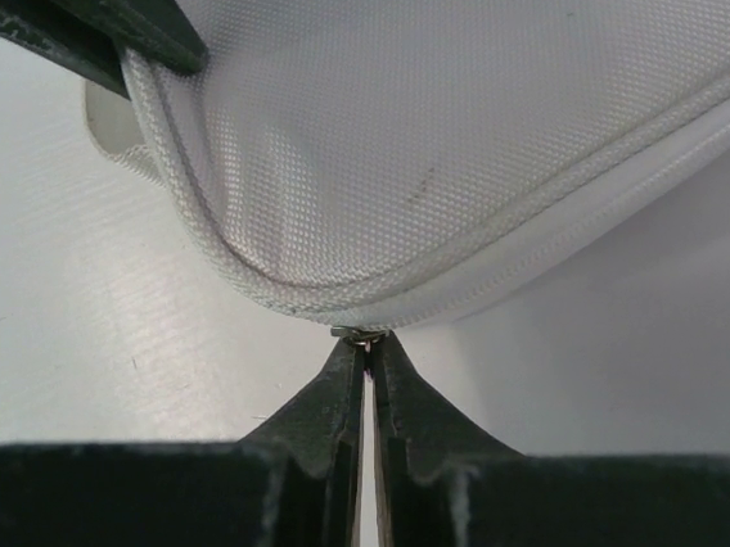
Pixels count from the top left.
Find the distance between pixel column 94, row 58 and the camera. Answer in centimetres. 12.5
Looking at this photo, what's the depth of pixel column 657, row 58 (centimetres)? 12.0
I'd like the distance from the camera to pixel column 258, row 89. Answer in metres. 0.136
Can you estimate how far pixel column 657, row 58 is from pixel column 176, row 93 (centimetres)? 11.2
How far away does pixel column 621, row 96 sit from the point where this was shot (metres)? 0.118
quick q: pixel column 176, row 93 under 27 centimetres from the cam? Yes.
